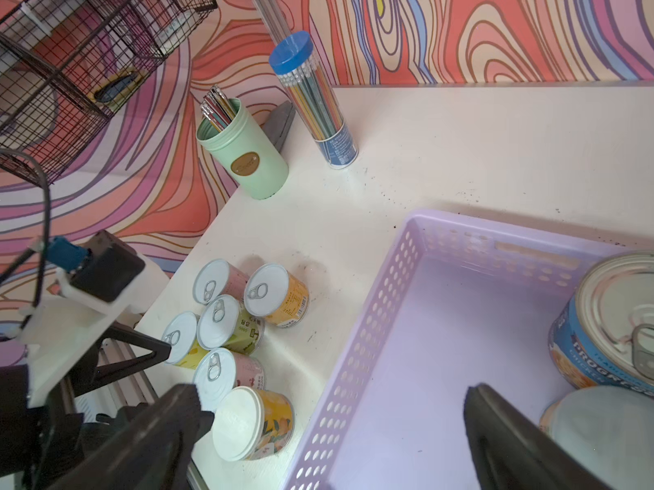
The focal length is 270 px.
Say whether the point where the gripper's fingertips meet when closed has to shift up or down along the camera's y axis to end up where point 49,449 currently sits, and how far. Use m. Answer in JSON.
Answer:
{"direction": "down", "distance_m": 0.058}

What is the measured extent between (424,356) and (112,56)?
639 mm

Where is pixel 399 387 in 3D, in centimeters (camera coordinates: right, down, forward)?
(8.5, 15.4, 31.6)

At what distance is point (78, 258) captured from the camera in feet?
0.581

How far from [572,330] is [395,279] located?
0.534 feet

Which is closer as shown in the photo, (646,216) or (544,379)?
(544,379)

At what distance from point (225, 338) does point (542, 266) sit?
1.283 ft

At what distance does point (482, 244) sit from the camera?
298 mm

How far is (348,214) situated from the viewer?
47.7 centimetres

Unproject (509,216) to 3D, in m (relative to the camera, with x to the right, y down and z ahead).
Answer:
(0.240, -0.035, 0.354)

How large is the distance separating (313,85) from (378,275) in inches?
11.35

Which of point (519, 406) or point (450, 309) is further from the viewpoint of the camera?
point (450, 309)

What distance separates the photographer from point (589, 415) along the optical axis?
0.180 m

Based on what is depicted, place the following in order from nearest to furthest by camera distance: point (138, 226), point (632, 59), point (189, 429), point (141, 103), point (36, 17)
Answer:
point (189, 429), point (632, 59), point (36, 17), point (141, 103), point (138, 226)

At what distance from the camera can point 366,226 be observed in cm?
44.8

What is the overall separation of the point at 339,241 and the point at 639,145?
40.3 centimetres

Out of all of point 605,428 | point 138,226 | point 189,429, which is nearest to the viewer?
point 189,429

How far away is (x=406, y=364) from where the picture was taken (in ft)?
1.065

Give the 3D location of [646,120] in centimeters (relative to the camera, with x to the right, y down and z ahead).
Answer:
(40.6, -14.7, 33.5)

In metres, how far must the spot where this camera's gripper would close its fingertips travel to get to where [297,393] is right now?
0.307

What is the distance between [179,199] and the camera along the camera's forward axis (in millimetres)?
634

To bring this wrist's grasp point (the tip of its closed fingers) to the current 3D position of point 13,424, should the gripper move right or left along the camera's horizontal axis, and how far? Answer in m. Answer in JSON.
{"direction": "left", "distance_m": 0.184}

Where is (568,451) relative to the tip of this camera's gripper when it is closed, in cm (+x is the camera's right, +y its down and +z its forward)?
(15.9, 7.8, 8.4)

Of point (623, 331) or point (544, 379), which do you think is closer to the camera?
point (623, 331)

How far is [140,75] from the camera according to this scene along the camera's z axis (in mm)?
408

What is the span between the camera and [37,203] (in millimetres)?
476
